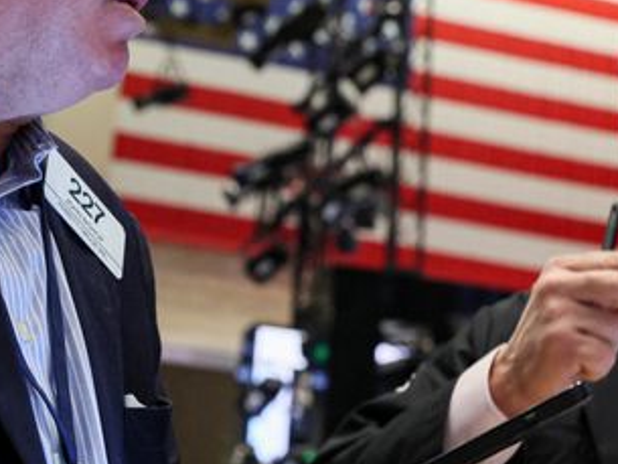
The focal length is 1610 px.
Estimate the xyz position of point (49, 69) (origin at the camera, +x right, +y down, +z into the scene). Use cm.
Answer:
(-32, -20, 202)

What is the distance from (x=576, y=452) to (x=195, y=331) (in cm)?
956

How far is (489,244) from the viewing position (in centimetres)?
1166

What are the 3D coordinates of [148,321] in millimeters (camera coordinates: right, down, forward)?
(-217, 121, 2209)

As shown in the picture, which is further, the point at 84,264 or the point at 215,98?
the point at 215,98

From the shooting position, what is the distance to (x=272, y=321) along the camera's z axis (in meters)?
12.2

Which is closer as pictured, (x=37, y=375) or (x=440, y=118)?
(x=37, y=375)

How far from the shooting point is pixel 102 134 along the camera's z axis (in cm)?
1167

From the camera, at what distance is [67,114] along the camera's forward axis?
38.3ft

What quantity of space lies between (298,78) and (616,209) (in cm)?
1023

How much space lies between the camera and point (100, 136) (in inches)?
459

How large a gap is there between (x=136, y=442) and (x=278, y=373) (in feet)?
21.2

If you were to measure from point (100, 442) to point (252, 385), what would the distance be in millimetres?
6565

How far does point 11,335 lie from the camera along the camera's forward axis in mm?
1713

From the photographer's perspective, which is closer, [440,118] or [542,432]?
[542,432]

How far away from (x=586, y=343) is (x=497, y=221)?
969 centimetres

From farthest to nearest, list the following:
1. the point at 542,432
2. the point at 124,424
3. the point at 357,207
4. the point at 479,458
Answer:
the point at 357,207 → the point at 542,432 → the point at 124,424 → the point at 479,458

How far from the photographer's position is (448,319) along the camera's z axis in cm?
829

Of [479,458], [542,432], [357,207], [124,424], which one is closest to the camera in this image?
[479,458]

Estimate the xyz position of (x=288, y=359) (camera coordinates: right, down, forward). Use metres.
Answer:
(-0.10, 0.67, 8.52)

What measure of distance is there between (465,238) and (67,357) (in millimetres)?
9811

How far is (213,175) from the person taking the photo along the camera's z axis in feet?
38.0

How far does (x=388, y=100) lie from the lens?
12.2 m
